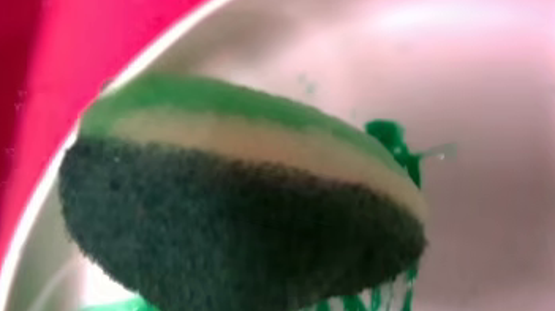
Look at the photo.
Input: What's the distance to the point at (x=521, y=193) from the camera position?
Output: 0.123 metres
Input: Which is at a greater distance from the camera, the green sponge near (x=245, y=221) or the point at (x=98, y=303)?
Output: the point at (x=98, y=303)
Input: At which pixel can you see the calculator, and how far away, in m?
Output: no calculator visible
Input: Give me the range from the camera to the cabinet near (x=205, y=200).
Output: no cabinet in this image
